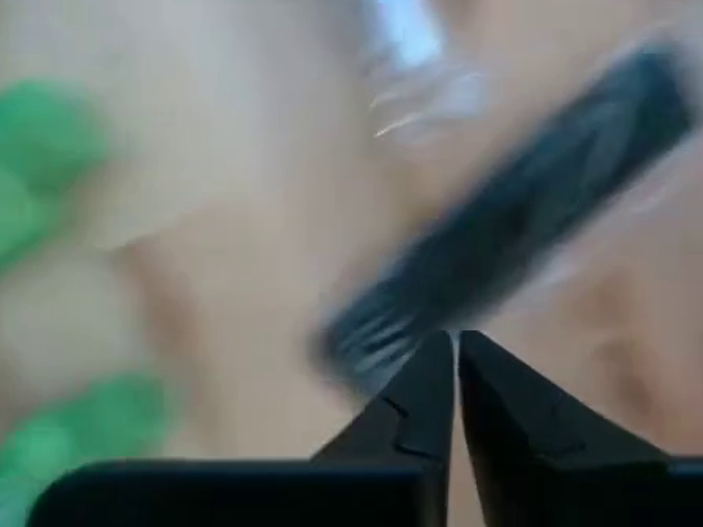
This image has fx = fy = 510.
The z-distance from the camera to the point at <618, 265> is 12.9cm.
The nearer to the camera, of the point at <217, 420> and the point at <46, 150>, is the point at <46, 150>.
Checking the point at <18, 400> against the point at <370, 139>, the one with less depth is the point at <370, 139>.
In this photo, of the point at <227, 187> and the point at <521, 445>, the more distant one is the point at <227, 187>.
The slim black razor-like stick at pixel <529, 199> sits 12.9cm from the camera.
